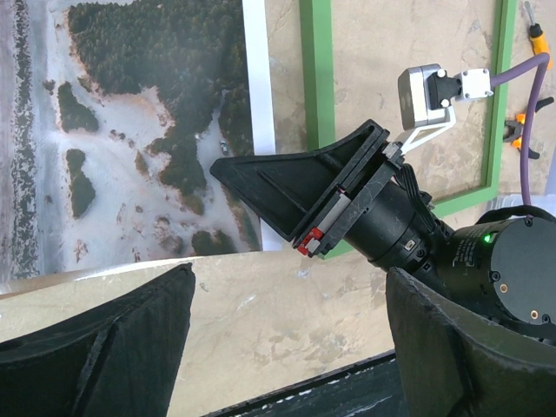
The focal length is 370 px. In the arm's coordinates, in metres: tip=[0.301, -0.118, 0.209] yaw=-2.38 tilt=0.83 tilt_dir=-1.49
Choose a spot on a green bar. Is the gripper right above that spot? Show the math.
Green bar: at (316, 32)
Where the gripper would land: (169, 200)
Gap right in the image ≈ 0.133 m
Gap up in the image ≈ 0.137 m
Image right, in the arm's axes = (cos(yaw), sin(yaw)) = (cos(-2.38), sin(-2.38)) = (-0.724, -0.690)
Image up, in the arm's axes = (-sin(yaw), cos(yaw)) = (0.690, -0.724)
Move = gap right × image right + gap up × image up = 0.133 × (-0.724, -0.690) + 0.137 × (0.690, -0.724) = (-0.002, -0.191) m
Goal = tip + move = (0.301, -0.118) + (-0.002, -0.191) = (0.299, -0.309) m
Length of the move = √((-0.002)² + (-0.191)²) = 0.191 m
Lined up (within 0.02 m)? 0.191 ≥ 0.02, so no
